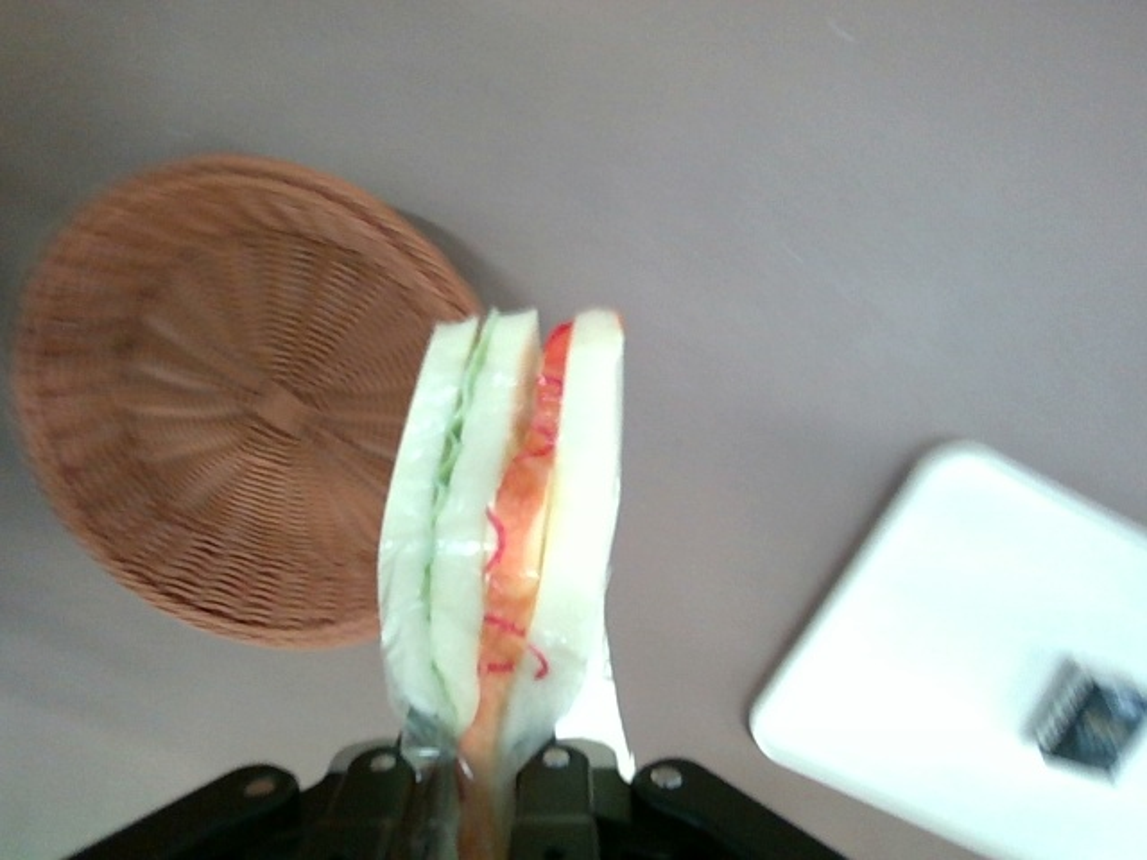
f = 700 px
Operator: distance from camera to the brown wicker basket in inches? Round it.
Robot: 17
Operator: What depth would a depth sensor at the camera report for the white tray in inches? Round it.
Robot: 19
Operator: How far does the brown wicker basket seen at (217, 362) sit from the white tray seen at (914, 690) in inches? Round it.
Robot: 20
